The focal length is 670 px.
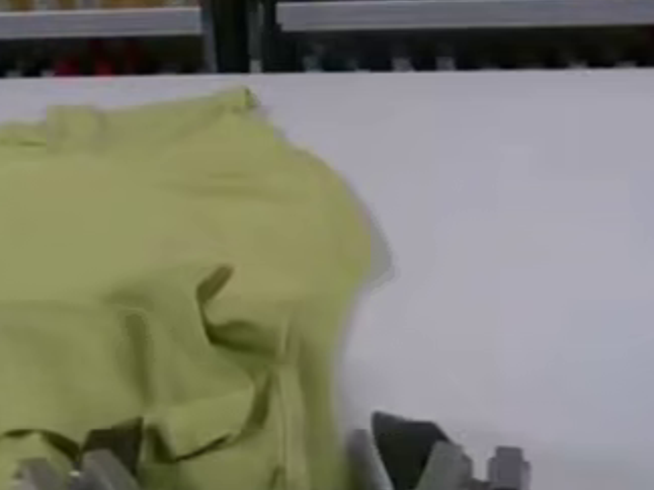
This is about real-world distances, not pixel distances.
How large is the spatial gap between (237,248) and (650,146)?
27.0 centimetres

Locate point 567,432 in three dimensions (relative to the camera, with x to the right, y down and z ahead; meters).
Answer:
(0.086, 0.068, 0.248)

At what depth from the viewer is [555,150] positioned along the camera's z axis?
437 millimetres

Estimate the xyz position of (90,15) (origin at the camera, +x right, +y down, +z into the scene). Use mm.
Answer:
(-358, -345, 997)

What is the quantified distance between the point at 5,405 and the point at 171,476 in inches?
2.67

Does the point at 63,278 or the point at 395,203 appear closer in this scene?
the point at 63,278

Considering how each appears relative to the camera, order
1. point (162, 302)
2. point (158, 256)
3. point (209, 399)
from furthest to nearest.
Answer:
point (158, 256)
point (162, 302)
point (209, 399)

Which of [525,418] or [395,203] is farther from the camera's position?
[395,203]

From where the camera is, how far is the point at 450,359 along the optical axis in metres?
0.279

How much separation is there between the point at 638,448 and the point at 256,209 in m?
0.210

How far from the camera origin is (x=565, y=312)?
305mm

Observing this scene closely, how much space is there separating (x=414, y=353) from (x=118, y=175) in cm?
22.0

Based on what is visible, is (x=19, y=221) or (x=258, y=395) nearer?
(x=258, y=395)

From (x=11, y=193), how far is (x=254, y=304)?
18.6 centimetres

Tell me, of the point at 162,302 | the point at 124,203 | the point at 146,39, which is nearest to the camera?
the point at 162,302

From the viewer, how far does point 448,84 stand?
1.729 feet

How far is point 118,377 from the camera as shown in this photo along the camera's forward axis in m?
0.251

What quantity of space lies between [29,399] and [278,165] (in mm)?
214

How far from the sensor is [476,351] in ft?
0.929

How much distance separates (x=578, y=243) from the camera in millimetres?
352

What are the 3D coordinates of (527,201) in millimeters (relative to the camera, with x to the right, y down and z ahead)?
(108, -23, 385)

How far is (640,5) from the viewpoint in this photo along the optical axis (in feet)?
3.204

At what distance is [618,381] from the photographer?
271mm
